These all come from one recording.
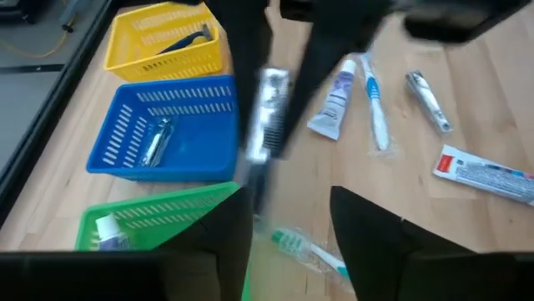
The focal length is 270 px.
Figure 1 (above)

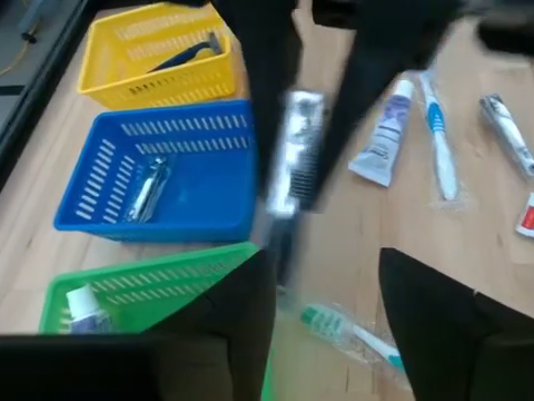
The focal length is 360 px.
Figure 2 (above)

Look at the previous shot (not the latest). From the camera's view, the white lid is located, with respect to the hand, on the left.
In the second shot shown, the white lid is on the left.
